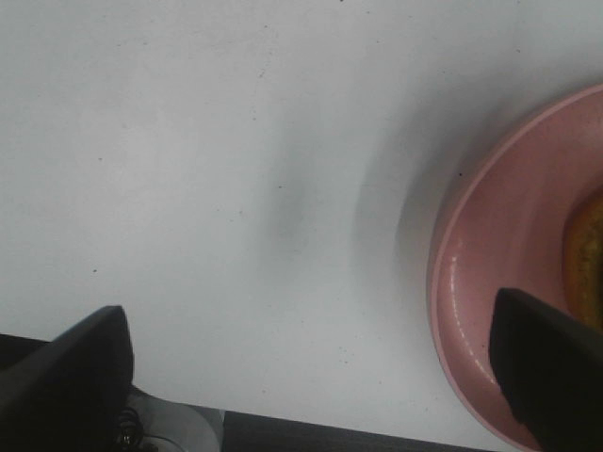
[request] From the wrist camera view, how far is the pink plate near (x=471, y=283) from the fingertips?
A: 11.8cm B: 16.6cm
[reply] B
